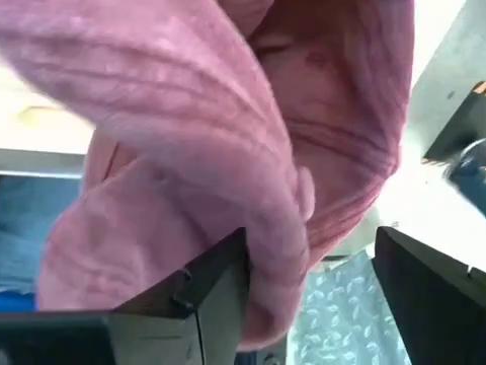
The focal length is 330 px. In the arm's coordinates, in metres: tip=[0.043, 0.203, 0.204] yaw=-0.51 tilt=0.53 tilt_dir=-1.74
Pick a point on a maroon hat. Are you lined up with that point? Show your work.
Maroon hat: at (288, 228)
Where the gripper would land: (291, 137)
Gap right in the image ≈ -0.012 m
Gap up in the image ≈ 0.020 m, after correcting for the viewing angle (in raw pixels, the point is below the landing spot)
Image right, in the arm's axes = (cos(yaw), sin(yaw)) = (cos(-0.51), sin(-0.51)) = (0.873, -0.488)
Image up, in the arm's axes = (-sin(yaw), cos(yaw)) = (0.488, 0.873)
Move = gap right × image right + gap up × image up = -0.012 × (0.873, -0.488) + 0.020 × (0.488, 0.873) = (-0.001, 0.023) m
Target = tip + move = (0.043, 0.203) + (-0.001, 0.023) = (0.042, 0.226) m
Length of the move = √((-0.001)² + 0.023²) = 0.023 m
Lined up (within 0.02 m)? 0.023 ≥ 0.02, so no
